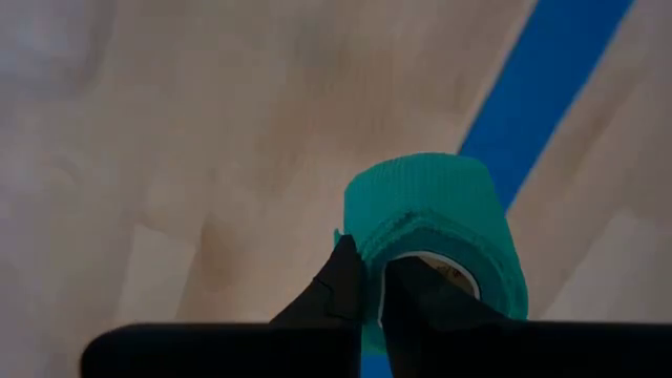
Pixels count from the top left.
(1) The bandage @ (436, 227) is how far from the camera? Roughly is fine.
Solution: Depth: 8cm.
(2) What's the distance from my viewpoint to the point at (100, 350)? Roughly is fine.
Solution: Its depth is about 4cm.
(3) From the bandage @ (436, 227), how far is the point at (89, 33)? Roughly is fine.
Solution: It comes to 22cm.
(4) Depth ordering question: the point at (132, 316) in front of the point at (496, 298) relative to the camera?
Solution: No.
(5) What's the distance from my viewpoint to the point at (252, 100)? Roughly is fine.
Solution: I'd estimate 21cm.
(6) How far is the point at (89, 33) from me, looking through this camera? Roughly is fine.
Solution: The point at (89, 33) sits about 19cm away.
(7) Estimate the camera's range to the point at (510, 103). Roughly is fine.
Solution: The depth is 21cm.
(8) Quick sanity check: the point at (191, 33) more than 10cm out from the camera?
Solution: Yes.
